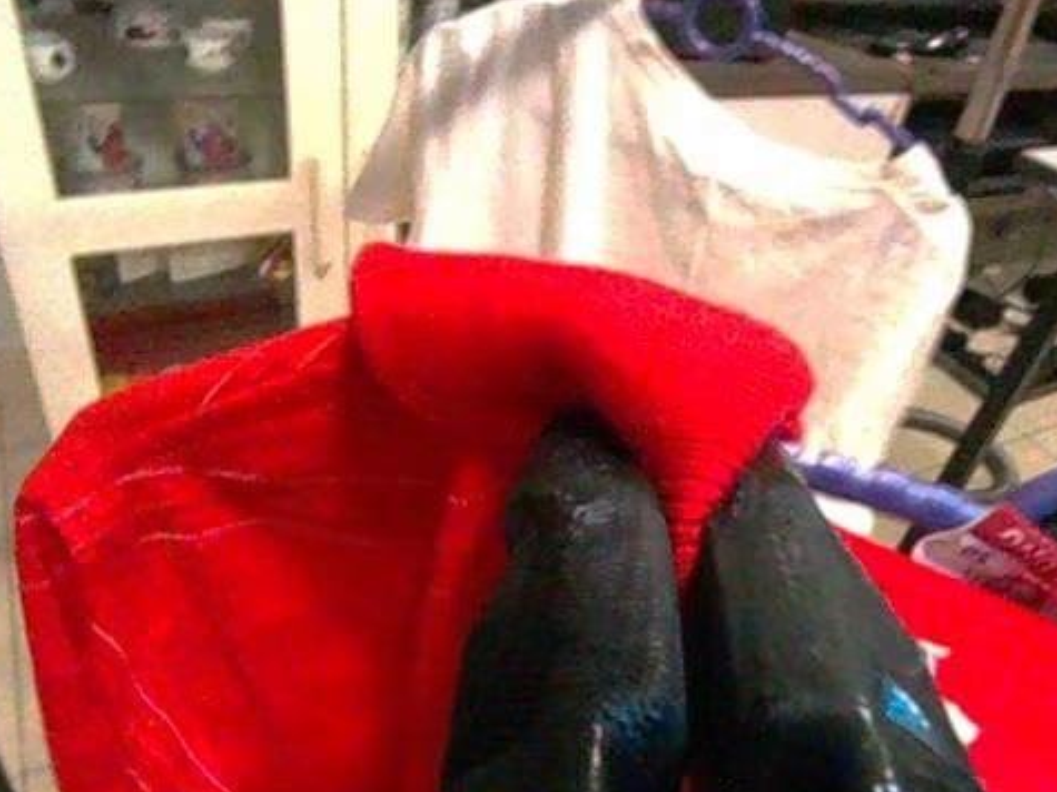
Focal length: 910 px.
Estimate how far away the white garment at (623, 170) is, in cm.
59.4
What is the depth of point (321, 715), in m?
0.133
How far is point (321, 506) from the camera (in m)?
0.129
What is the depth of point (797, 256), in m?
0.572
